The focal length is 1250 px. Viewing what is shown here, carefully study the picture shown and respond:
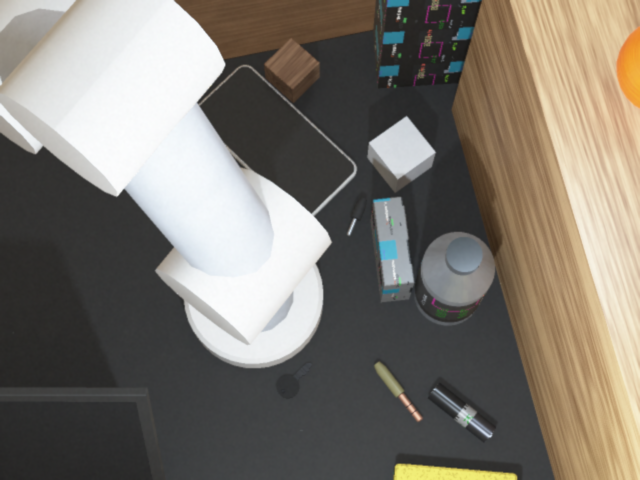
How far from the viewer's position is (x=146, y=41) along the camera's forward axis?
0.741 m

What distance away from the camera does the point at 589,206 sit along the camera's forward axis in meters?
0.862

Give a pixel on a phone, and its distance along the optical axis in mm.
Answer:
(276, 139), 1209 mm

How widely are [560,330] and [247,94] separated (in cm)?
41.2

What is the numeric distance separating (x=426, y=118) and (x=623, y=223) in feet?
1.289

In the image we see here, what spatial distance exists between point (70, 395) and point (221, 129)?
350 mm

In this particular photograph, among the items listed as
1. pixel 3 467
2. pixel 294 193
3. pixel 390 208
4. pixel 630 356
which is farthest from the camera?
pixel 294 193

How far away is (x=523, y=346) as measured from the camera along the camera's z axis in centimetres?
114.0

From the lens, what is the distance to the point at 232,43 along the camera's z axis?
1.888 meters

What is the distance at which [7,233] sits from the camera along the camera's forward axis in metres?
1.195

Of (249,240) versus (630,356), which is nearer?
(630,356)

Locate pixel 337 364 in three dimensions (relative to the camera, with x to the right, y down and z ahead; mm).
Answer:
(16, 115, 1162)

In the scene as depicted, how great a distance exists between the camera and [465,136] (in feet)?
3.888

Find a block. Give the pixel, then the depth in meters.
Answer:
[401,154], 1.167 meters

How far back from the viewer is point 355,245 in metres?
1.191

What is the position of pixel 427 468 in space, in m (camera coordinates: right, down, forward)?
(0.095, 0.202, 1.110)

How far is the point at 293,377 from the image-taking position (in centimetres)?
115.6

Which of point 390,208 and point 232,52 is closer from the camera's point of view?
point 390,208

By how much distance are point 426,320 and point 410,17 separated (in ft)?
0.933
